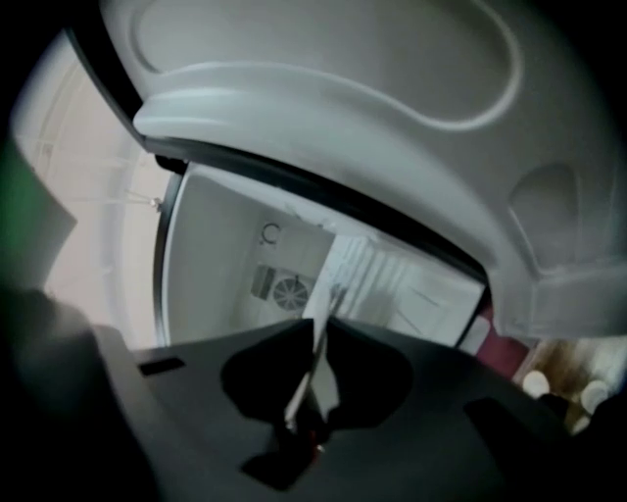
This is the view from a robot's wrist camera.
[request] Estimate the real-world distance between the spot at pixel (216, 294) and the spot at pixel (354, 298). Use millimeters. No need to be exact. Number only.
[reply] 308
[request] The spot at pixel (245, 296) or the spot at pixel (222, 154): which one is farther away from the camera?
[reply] spot at pixel (245, 296)
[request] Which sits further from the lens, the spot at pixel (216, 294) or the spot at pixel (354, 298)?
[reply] spot at pixel (354, 298)
